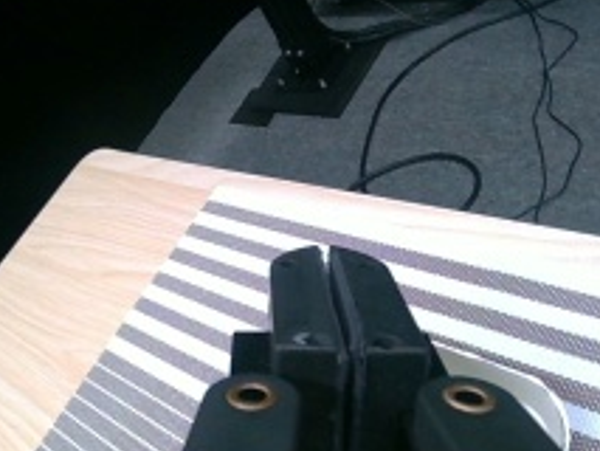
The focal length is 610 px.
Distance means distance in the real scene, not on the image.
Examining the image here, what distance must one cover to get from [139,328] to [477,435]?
38.8 cm

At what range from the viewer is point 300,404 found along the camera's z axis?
69mm

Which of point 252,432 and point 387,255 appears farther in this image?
point 387,255

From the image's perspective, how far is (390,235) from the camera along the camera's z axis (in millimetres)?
384

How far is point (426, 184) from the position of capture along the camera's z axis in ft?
4.313

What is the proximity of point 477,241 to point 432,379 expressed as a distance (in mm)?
292

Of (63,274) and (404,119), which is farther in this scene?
(404,119)

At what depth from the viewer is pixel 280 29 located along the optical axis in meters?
1.551

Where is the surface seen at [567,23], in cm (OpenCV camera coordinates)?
(59.9, -45.2, 143.3)

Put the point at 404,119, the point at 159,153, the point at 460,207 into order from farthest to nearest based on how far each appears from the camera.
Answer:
the point at 159,153 → the point at 404,119 → the point at 460,207

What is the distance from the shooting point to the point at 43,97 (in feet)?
3.989

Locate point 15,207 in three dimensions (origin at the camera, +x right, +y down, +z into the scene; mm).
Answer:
(-571, -37, 1196)

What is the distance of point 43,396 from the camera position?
1.392 ft

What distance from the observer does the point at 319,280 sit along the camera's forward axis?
95 millimetres

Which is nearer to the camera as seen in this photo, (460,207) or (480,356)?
(480,356)

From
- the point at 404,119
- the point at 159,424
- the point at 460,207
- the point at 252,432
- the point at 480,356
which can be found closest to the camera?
the point at 252,432

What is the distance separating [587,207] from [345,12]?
94.5 centimetres

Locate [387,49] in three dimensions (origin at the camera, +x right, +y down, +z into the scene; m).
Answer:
(0.225, -0.459, 1.640)

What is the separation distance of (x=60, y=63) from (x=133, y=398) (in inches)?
40.59

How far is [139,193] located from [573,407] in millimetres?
373

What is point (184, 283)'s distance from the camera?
0.433 m

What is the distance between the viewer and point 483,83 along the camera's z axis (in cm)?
142.9

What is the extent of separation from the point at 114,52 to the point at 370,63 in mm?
660
